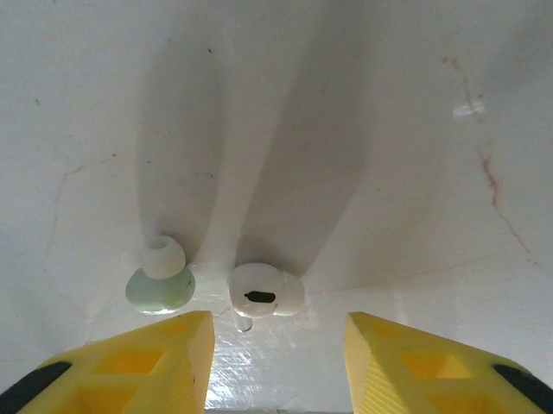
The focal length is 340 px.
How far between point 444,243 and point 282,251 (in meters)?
0.042

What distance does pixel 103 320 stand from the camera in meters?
0.135

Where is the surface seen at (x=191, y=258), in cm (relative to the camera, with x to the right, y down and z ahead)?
(-2.5, 1.6, 10.3)

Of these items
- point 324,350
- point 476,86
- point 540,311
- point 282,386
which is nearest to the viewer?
point 476,86

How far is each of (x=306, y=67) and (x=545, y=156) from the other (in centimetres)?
5.1

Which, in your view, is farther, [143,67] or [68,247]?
[68,247]

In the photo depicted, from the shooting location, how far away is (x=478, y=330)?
104mm

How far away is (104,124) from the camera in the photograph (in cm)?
7.8

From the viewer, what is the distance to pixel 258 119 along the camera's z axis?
72mm

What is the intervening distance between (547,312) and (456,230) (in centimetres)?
4.2

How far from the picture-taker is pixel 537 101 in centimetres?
6.1

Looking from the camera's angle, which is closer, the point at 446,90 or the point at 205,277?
the point at 446,90

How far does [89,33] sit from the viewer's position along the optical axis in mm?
66

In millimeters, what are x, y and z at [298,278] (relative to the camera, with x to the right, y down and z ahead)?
(7, 21, 101)

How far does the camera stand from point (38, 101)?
7.7 cm

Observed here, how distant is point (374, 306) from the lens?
0.341 feet

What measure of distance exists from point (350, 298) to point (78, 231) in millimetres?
86

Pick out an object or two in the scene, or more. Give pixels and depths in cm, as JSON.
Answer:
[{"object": "white earbud", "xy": [266, 294], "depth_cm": 9.2}, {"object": "green earbud", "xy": [160, 285], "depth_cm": 9.7}]
